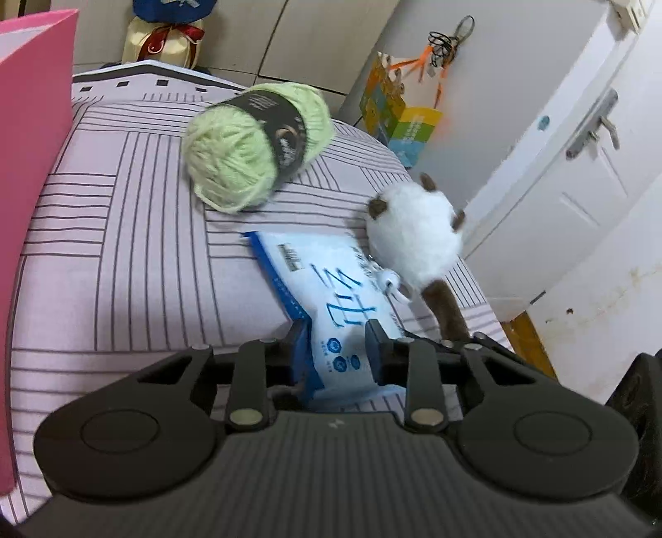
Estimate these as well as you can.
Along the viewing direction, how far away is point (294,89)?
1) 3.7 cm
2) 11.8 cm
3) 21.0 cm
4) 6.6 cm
3

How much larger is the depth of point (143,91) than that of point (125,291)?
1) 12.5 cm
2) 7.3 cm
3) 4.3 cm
1

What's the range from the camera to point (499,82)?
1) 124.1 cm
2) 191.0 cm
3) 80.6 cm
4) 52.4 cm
4

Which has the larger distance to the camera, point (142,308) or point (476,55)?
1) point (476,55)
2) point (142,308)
1

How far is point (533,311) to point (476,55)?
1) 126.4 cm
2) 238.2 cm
1

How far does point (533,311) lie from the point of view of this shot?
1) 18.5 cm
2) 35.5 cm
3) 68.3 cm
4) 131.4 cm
4

